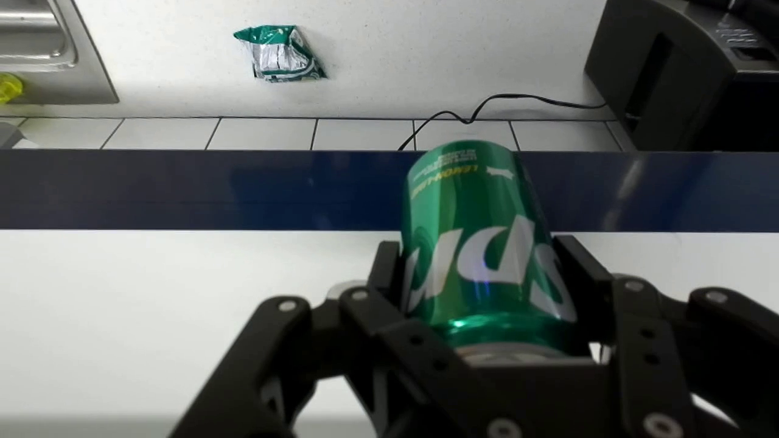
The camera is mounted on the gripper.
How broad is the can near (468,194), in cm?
Best guess: 4.9 centimeters.
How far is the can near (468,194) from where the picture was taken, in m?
That's 0.153 meters.
